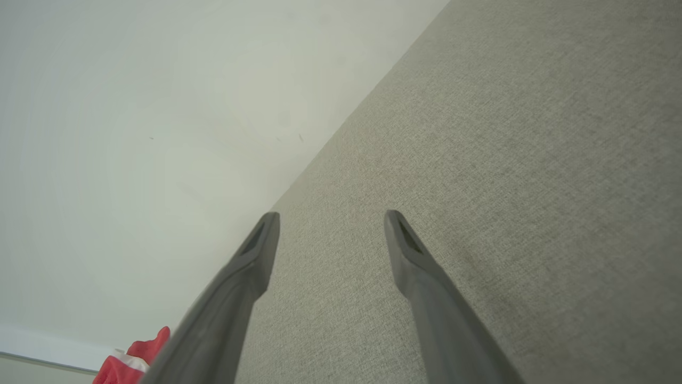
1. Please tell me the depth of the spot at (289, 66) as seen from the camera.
The spot at (289, 66) sits about 48.9 centimetres away.
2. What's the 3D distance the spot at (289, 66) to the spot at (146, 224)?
53.7 centimetres
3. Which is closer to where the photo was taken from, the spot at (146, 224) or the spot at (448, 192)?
The spot at (448, 192) is closer to the camera.
